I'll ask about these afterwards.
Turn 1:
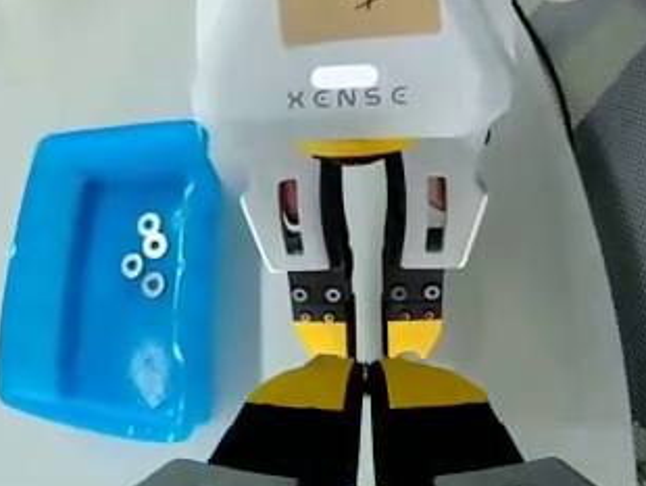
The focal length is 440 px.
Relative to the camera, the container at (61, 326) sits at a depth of 9.5 inches.
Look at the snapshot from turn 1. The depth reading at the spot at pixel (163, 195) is 10.7 inches.
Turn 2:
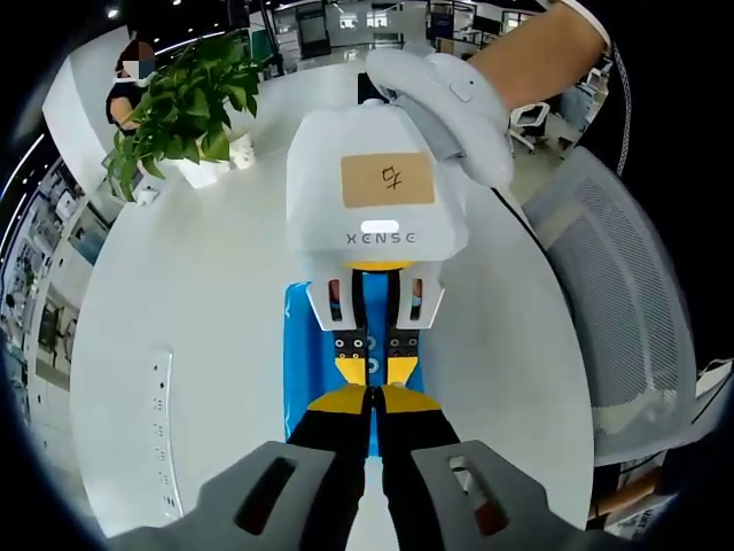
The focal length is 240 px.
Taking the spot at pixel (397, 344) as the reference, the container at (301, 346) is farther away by 3.3 inches.
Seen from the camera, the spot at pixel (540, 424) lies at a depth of 7.4 inches.
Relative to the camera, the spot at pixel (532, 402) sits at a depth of 8.0 inches.
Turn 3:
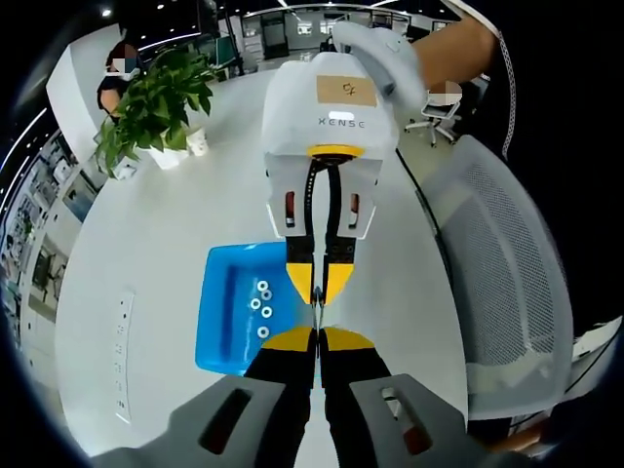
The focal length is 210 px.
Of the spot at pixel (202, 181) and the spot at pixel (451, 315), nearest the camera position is the spot at pixel (451, 315).
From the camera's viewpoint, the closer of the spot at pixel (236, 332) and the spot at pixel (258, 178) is the spot at pixel (236, 332).
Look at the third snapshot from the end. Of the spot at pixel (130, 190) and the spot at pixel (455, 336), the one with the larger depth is the spot at pixel (130, 190).
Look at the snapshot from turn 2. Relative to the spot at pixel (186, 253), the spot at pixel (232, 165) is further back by 4.5 inches.
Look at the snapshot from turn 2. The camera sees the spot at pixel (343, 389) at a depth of 4.2 inches.
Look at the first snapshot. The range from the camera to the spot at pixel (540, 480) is 2.2 inches.
